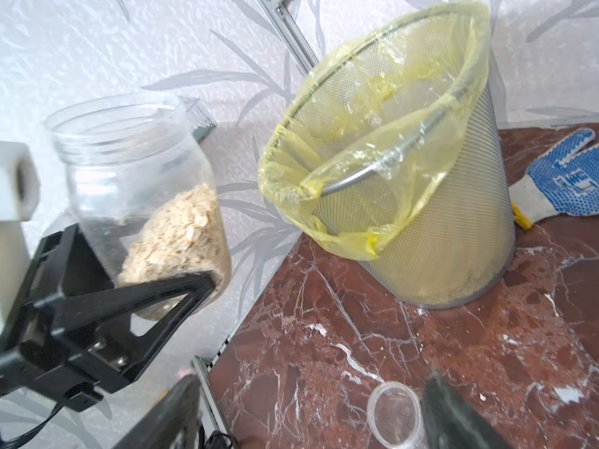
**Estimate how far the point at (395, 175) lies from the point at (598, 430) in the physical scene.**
11.9 inches

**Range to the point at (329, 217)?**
11.3 inches

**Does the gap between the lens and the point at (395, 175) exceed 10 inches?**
nope

